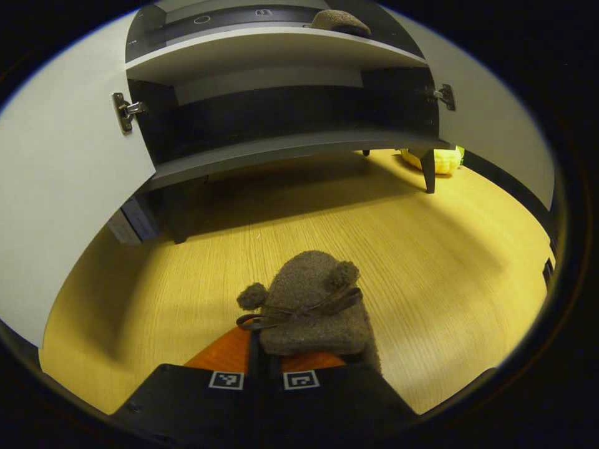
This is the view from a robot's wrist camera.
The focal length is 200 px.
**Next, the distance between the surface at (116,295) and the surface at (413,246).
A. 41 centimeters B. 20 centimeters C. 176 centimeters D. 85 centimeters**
A

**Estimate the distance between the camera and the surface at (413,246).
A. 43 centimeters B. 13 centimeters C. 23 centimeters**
C

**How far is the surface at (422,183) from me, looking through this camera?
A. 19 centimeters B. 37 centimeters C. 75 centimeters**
B

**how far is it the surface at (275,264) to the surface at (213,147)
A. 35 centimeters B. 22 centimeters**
B

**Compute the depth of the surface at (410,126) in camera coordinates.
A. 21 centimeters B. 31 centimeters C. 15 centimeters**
B

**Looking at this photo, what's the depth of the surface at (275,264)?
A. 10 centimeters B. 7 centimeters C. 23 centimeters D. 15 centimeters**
C

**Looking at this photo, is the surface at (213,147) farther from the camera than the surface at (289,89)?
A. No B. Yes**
A

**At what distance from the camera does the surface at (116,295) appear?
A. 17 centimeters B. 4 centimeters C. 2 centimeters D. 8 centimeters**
A

